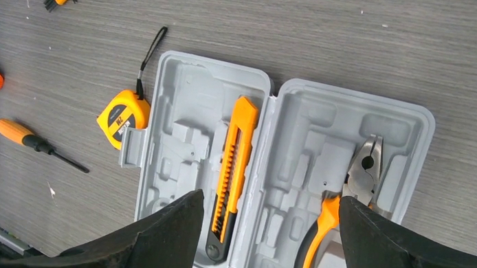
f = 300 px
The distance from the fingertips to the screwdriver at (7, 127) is 0.439 m.
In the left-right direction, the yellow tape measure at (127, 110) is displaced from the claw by 0.155 m left.
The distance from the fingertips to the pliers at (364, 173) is 0.108 m.
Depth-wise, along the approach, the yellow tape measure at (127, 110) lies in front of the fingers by 0.162 m.
